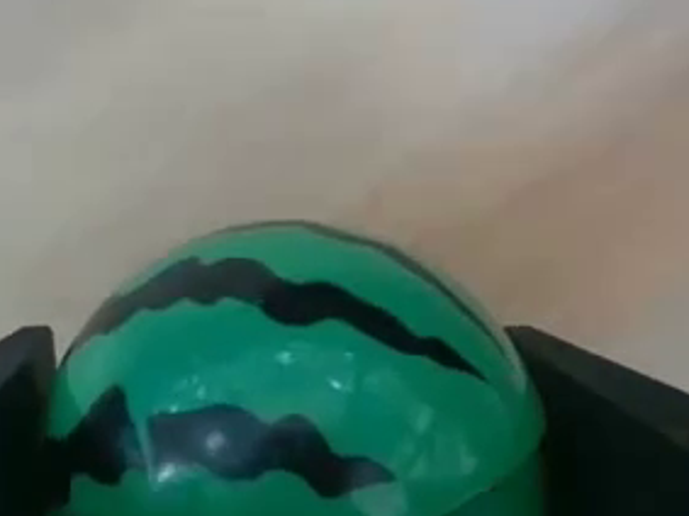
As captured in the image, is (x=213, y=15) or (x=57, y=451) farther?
(x=213, y=15)

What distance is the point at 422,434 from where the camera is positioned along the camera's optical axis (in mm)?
78

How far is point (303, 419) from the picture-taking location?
0.075 meters

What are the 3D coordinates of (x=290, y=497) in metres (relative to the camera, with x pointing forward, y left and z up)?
(0.074, 0.005, -0.022)

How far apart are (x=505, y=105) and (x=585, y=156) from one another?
0.016 m

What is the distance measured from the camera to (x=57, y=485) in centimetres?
8.1

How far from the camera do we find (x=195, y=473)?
74 mm

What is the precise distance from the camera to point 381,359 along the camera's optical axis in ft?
0.260

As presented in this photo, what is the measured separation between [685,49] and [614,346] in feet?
0.163

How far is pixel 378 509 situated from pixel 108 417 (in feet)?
0.090

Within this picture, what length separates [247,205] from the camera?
0.430ft

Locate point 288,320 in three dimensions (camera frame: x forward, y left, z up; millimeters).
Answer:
(79, 6, -6)

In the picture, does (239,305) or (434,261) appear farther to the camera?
(434,261)

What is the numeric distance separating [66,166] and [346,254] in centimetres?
6.2

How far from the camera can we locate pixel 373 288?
8.4cm

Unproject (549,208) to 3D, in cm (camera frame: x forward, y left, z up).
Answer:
(13.6, -3.3, 0.8)

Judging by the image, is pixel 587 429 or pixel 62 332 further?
pixel 62 332

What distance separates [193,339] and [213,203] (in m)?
0.055

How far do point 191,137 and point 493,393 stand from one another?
6.7 cm

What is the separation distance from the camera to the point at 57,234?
129 millimetres

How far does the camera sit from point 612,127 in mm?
134
